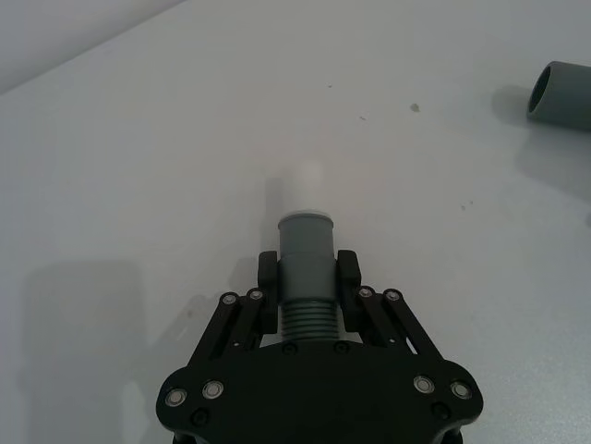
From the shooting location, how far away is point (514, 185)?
0.18m

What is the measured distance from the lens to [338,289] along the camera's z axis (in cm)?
14.1

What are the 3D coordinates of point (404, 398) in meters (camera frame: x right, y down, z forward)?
(0.028, 0.045, 0.092)

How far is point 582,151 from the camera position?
19.0 cm

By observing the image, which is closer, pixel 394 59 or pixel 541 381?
pixel 541 381

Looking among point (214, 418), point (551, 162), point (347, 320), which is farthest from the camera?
point (551, 162)

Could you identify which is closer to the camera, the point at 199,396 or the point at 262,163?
the point at 199,396

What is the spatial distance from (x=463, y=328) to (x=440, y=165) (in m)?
0.08

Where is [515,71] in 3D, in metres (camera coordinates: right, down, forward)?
(0.130, -0.089, 0.212)

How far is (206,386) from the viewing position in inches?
3.80

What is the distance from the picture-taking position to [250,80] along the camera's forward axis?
0.21 meters

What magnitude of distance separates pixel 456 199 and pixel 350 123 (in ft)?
0.22

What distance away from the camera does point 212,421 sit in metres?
0.09

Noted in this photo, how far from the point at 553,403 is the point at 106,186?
0.749 feet

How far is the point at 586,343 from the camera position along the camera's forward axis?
15.3cm

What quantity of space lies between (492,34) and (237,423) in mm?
252

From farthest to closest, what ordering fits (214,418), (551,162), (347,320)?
(551,162) > (347,320) > (214,418)

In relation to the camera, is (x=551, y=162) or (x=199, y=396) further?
(x=551, y=162)

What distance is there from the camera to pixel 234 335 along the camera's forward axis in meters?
0.12

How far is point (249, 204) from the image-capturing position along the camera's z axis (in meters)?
0.18

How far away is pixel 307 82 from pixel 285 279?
0.408ft

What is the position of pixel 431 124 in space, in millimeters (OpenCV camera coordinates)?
(75, -54, 197)
